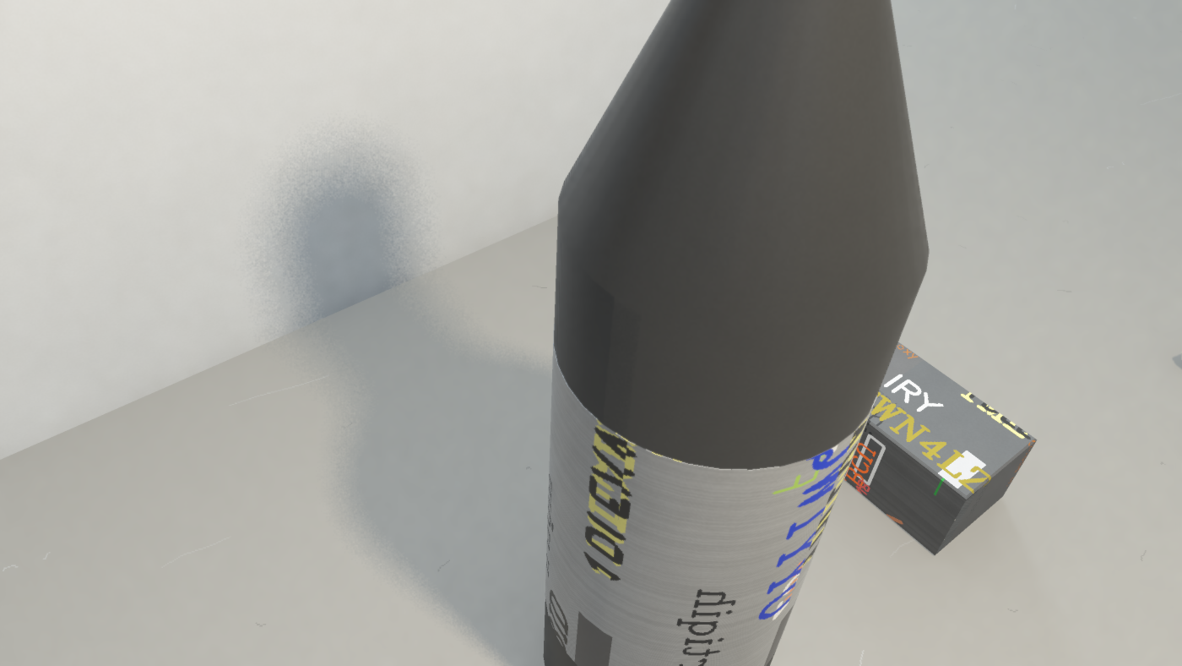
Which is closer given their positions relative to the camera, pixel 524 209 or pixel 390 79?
pixel 390 79

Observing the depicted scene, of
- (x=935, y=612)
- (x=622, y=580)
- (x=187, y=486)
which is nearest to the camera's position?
(x=622, y=580)

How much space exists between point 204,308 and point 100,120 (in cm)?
9.5

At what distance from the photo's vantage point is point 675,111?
15.5 centimetres

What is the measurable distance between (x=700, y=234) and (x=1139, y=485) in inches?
12.50

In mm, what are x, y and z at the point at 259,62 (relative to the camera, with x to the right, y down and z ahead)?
(-122, -99, 336)

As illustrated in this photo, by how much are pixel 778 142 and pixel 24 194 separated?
274mm

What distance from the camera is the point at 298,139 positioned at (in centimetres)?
36.5

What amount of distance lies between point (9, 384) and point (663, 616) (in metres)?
0.270

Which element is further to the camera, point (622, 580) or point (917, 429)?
point (917, 429)

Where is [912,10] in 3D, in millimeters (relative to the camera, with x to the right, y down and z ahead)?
(250, -250, 711)

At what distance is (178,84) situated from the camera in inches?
12.65

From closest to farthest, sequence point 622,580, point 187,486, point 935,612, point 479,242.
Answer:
point 622,580, point 935,612, point 187,486, point 479,242

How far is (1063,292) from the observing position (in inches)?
18.51

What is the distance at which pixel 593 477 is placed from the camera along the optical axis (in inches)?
8.15

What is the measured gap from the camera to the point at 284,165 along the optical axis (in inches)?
14.48

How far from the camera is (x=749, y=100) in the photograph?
0.148 m

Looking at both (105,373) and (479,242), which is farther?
(479,242)

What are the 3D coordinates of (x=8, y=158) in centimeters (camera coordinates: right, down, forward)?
(-19.1, -5.7, 29.9)

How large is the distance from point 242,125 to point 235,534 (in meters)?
0.154

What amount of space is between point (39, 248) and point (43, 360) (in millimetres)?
50

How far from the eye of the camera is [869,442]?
1.159ft

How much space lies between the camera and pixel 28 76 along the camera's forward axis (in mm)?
289
